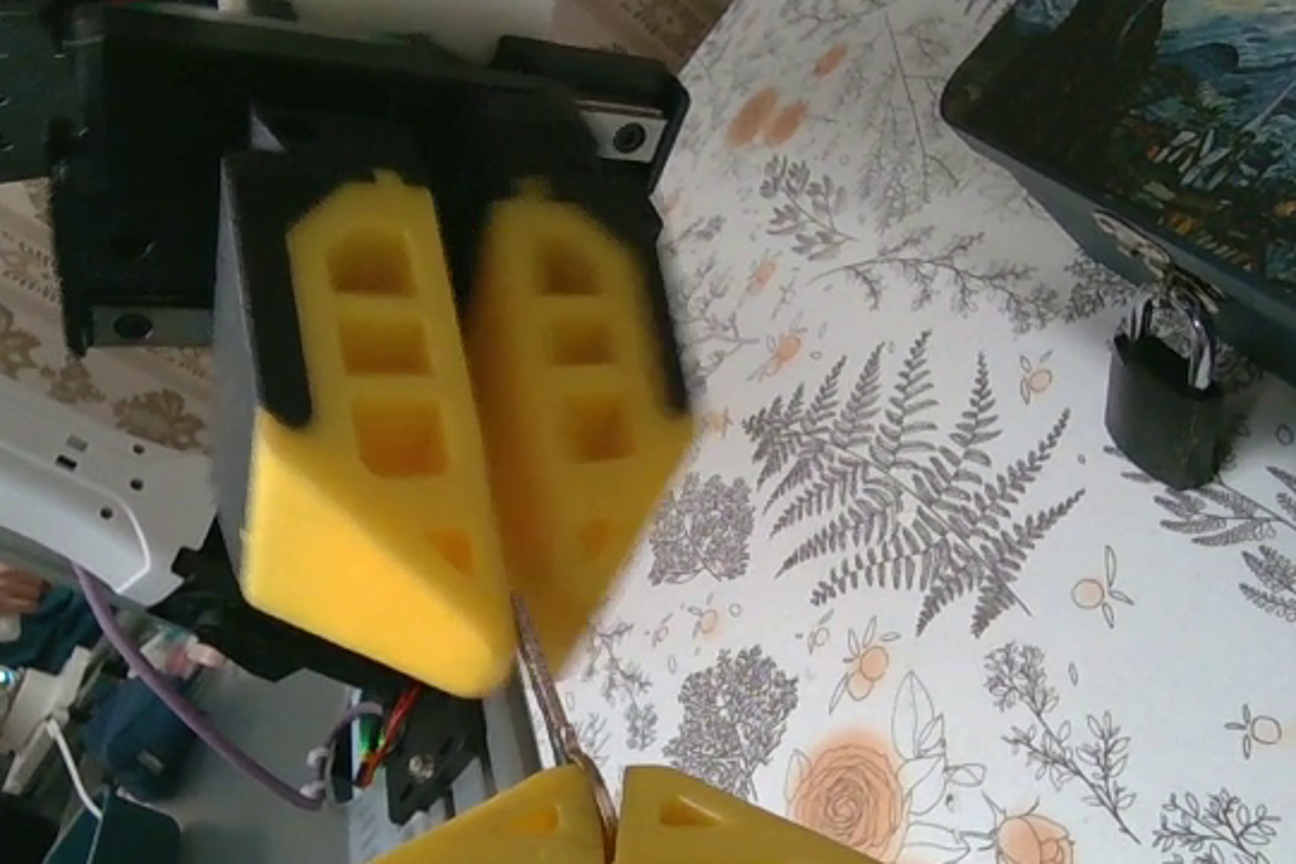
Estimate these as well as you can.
To fit around the padlock, the fingers should spread 1.1 inches.
From the viewpoint of this photo, the padlock is 8.7 inches away.
